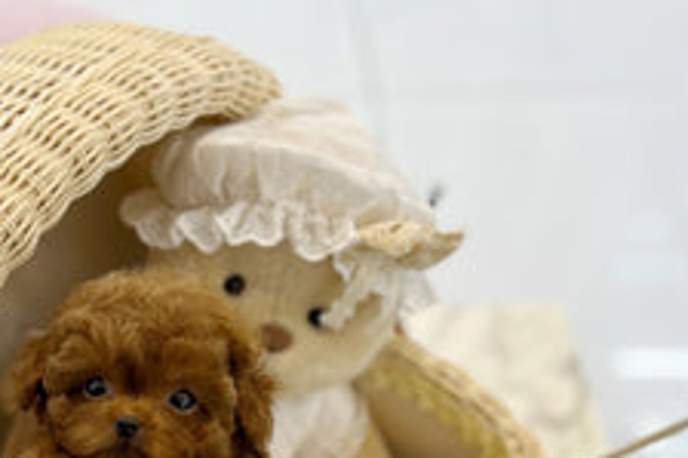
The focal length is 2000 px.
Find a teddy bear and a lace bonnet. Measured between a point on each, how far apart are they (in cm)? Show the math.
Teddy bear: pixel (305, 296), depth ~ 95.1 cm
Lace bonnet: pixel (296, 198), depth ~ 92.3 cm
Difference in the image plane ~ 4.3 cm
Depth difference = 95.1 - 92.3 = 2.8 cm
Distance = sqrt(difference in the image plane**2 + depth difference**2) = sqrt(4.3**2 + 2.8**2) = 5.1 cm
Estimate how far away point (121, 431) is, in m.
0.81
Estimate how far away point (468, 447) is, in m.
1.06
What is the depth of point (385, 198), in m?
0.92
